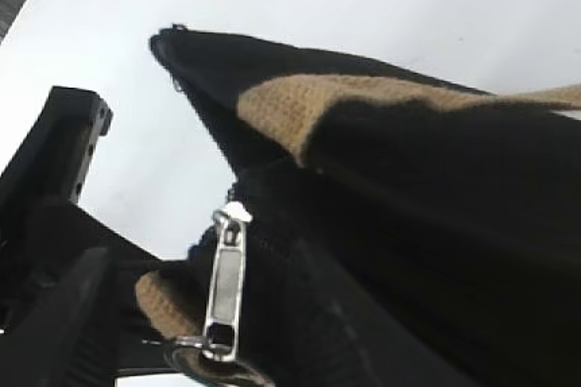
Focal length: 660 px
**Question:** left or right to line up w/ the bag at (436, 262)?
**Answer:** Right

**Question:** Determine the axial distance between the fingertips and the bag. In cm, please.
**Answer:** Roughly 1.2 centimetres

